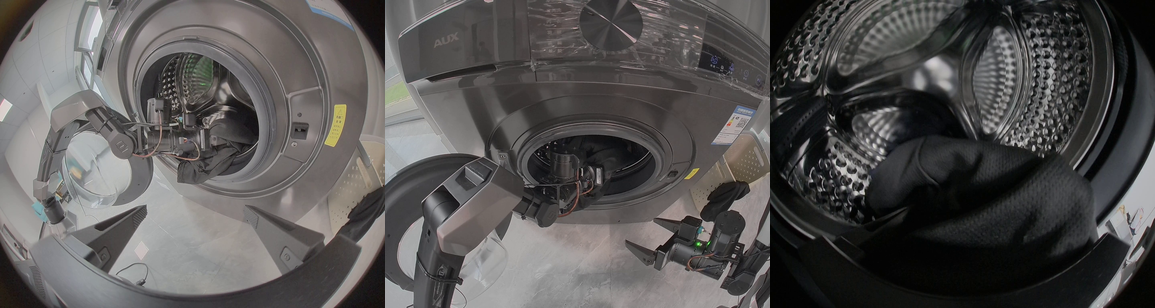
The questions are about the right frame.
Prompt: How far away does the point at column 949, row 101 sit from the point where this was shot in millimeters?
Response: about 196 millimeters

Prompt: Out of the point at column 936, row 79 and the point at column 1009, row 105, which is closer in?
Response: the point at column 936, row 79

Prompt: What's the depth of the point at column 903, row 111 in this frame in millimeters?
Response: about 184 millimeters

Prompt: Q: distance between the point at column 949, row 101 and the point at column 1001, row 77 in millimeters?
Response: about 154 millimeters

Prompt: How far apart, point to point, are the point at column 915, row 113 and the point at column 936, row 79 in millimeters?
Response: about 81 millimeters

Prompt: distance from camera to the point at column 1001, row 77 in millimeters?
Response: about 219 millimeters

